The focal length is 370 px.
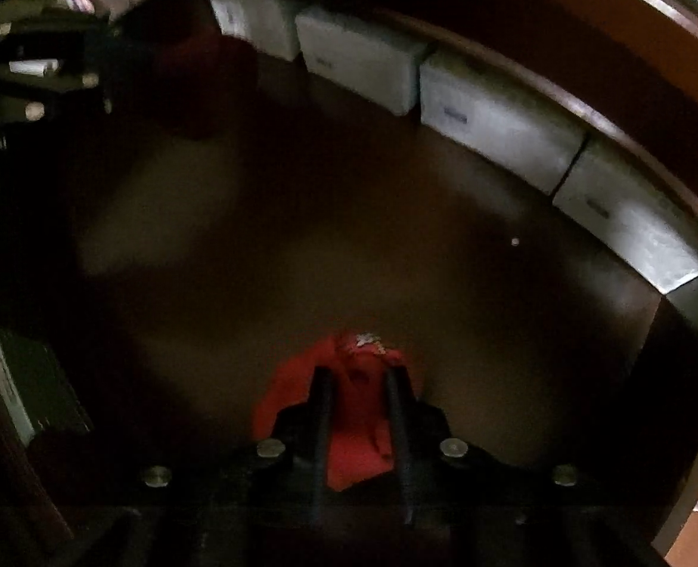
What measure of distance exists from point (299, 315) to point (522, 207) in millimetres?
145

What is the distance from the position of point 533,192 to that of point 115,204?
0.943ft

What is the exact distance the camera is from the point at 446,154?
0.22 meters

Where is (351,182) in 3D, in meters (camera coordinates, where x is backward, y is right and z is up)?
(-0.215, 0.001, 0.061)

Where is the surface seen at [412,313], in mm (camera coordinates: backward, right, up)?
(-187, 33, -16)

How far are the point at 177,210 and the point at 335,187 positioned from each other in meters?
0.11

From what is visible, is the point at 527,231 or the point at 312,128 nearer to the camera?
the point at 527,231

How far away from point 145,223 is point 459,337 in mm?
210

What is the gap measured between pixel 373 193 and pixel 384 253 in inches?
1.53

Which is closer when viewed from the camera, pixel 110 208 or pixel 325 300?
pixel 325 300

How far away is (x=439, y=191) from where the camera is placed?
0.682ft

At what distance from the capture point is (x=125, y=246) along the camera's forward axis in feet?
0.71

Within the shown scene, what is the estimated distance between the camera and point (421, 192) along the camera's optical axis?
0.685ft

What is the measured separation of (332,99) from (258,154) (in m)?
0.07

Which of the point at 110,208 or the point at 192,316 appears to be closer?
the point at 192,316

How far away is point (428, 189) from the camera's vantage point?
0.21 m

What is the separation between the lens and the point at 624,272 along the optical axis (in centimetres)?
18.0

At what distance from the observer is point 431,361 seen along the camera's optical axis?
179mm

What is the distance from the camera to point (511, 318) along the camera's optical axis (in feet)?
0.59

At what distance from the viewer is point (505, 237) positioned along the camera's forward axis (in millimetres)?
195

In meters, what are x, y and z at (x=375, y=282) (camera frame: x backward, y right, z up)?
(-0.195, 0.014, 0.001)
